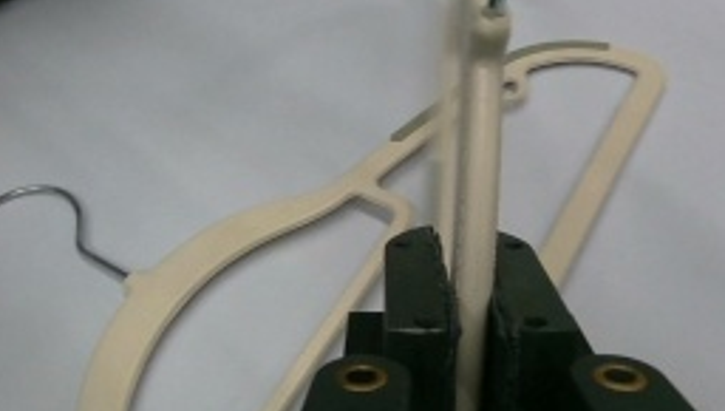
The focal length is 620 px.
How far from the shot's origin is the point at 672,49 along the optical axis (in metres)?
0.287

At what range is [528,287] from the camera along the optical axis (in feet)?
0.283

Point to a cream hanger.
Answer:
(474, 157)

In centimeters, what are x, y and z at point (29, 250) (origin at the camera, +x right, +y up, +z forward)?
(-12.5, -1.7, 23.8)

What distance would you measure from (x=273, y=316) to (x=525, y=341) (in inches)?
5.88

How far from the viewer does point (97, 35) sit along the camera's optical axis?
1.041ft

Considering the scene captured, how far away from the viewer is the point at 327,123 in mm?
270

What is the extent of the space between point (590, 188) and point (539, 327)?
17.3 cm

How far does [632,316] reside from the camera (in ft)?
0.668

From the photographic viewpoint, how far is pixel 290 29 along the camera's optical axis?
311 mm

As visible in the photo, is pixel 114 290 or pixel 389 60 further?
pixel 389 60

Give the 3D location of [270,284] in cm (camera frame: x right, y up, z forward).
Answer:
(-3.3, -2.9, 22.1)

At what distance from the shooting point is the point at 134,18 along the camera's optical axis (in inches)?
12.76

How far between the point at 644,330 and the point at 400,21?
18.9 cm

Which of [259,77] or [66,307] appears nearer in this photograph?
[66,307]

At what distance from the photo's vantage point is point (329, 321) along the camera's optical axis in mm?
207

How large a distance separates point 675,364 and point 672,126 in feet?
0.366

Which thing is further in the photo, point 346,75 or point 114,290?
point 346,75
